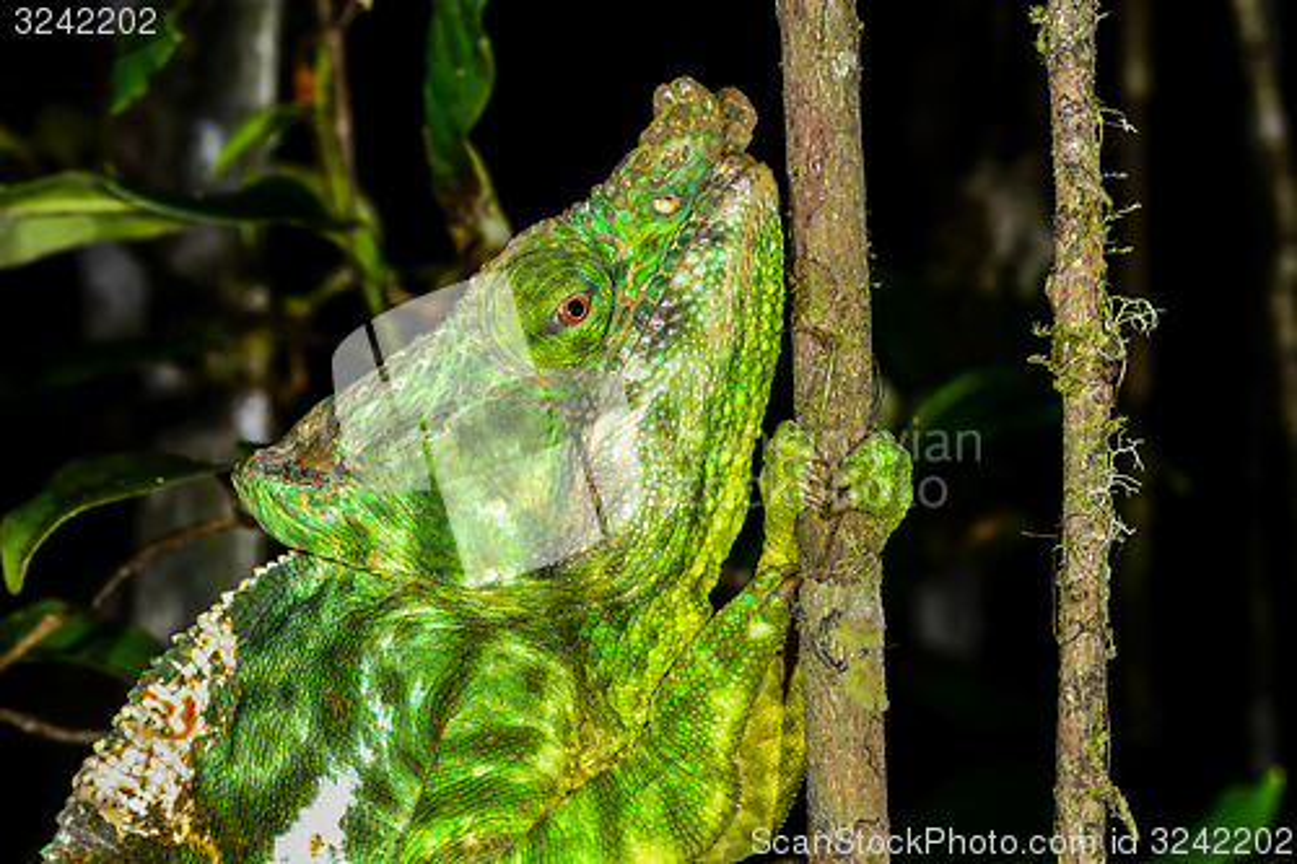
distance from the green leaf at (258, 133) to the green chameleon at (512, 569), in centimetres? About 14.1 cm.
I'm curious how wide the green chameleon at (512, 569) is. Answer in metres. 0.091 m, roughly.
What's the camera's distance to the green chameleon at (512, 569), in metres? The depth is 0.284 m.
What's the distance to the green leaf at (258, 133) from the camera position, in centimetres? Depth: 38.5 cm.
